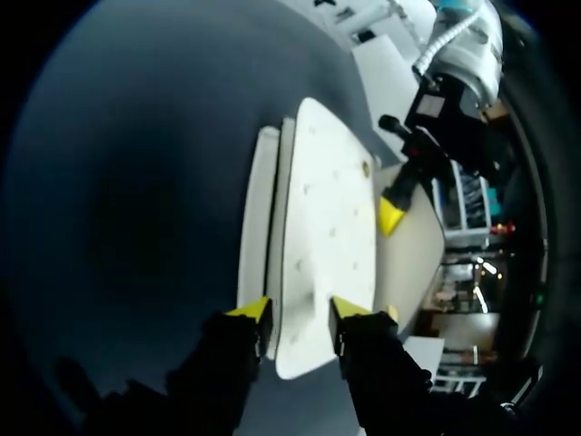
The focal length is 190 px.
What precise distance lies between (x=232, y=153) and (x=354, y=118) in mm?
274

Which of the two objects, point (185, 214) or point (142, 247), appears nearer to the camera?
point (142, 247)

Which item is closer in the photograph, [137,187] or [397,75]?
[137,187]

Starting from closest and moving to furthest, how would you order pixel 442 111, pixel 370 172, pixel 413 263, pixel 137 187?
pixel 137 187
pixel 442 111
pixel 413 263
pixel 370 172

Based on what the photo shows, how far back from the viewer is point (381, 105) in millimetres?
352

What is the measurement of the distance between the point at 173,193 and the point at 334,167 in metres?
0.124

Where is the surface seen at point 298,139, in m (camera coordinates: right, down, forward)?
(-0.001, -0.060, 0.124)

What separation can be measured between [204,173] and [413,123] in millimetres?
202

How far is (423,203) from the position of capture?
6.60 inches

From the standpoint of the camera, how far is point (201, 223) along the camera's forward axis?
124 mm

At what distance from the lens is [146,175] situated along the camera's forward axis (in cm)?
9.5

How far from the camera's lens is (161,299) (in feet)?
0.314

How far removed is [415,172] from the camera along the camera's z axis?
0.168 metres

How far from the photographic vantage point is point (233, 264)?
0.454 ft

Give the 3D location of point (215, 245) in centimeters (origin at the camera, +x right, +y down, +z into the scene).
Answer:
(-6.1, 1.5, 13.0)

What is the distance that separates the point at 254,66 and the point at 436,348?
794 mm

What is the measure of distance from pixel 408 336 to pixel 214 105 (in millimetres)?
775

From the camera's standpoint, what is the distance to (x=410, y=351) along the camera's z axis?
16.97 inches

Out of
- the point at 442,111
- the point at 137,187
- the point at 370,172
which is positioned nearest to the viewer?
the point at 137,187

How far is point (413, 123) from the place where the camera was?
15.5 cm

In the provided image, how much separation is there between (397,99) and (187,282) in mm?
478

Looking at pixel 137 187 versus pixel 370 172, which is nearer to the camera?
pixel 137 187

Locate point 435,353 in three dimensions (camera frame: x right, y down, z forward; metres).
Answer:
(0.410, 0.388, 0.376)
